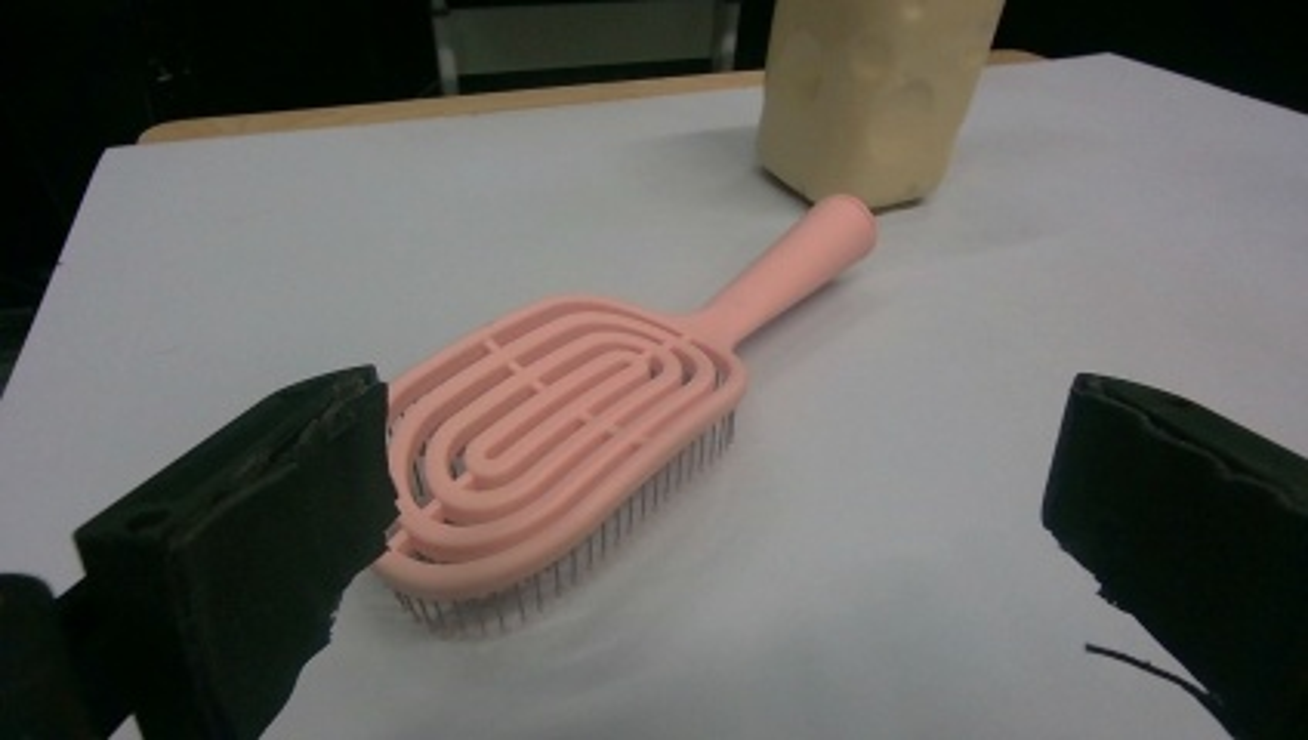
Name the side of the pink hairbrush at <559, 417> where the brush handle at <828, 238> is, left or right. Right
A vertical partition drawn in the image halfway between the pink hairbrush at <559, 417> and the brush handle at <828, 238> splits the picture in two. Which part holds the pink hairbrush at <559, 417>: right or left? Left
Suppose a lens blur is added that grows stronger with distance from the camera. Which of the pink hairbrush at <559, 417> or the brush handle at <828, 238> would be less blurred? The pink hairbrush
